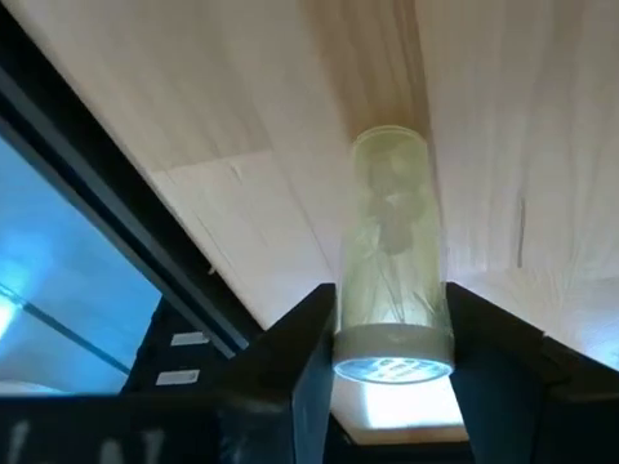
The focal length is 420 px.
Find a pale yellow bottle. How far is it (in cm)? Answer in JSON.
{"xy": [388, 232], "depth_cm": 9.6}
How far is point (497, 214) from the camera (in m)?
0.14
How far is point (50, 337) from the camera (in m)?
1.91
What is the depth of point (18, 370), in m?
2.21
